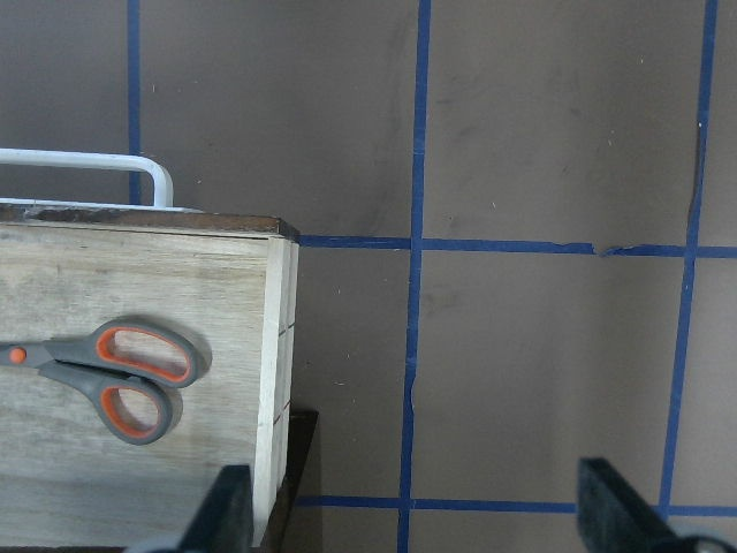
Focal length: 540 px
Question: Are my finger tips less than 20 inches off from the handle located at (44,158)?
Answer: yes

